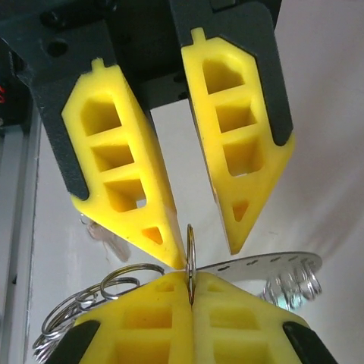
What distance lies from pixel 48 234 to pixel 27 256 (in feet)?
0.09

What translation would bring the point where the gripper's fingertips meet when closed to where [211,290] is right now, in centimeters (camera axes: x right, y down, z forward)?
(0.5, -0.4, -1.3)

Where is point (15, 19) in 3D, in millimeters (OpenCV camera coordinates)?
(-47, -46, 84)

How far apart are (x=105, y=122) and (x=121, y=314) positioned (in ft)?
0.19

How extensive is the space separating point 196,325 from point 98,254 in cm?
23.3

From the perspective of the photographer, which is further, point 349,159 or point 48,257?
point 349,159

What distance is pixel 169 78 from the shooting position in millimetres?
125

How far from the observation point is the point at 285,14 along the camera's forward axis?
0.45m

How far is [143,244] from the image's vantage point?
9.0cm

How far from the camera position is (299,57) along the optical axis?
40.0 cm

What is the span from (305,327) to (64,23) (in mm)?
102

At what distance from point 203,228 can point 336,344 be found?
143mm

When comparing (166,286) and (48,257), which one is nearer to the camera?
(166,286)

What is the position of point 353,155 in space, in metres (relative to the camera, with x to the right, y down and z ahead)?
(0.186, -0.028, 0.318)

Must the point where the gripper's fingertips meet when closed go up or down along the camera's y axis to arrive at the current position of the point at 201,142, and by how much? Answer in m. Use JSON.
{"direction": "up", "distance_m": 0.045}

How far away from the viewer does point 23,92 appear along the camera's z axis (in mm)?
374

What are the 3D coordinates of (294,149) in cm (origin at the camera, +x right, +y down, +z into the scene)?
(12.4, -3.6, 32.6)

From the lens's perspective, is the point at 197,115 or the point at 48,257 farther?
the point at 48,257

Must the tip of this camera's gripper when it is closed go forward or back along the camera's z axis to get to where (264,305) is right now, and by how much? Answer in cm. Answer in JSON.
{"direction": "back", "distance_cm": 2.4}

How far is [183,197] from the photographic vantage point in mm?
304

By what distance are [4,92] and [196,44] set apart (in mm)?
369

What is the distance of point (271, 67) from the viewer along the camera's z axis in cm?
8.5

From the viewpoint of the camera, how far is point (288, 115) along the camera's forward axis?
3.37 inches

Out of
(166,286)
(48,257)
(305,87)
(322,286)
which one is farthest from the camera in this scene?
(305,87)

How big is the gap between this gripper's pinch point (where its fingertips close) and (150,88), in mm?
83

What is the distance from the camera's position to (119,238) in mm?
284

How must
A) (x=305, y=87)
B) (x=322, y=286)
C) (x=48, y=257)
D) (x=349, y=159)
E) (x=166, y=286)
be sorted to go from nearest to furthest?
(x=166, y=286) < (x=322, y=286) < (x=48, y=257) < (x=349, y=159) < (x=305, y=87)
